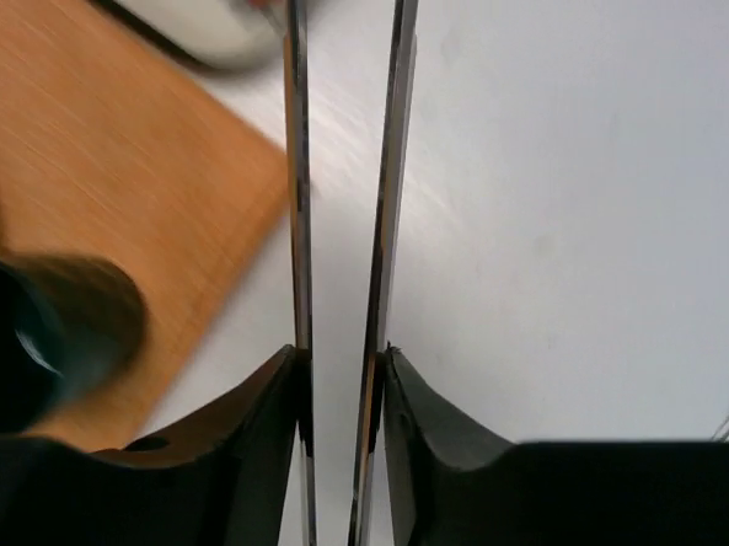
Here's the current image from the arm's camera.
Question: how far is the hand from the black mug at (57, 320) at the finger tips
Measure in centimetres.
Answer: 13.6 centimetres

